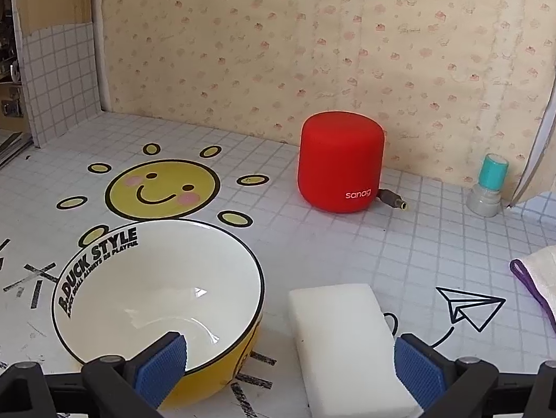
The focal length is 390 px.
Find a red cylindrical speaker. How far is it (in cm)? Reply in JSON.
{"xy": [342, 145], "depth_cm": 32.5}
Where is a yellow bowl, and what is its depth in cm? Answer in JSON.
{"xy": [147, 280], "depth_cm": 23.9}
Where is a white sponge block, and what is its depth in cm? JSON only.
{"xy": [345, 342], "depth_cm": 23.3}
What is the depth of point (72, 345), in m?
0.164
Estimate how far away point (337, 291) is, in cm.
26.5
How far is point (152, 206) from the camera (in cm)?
36.2
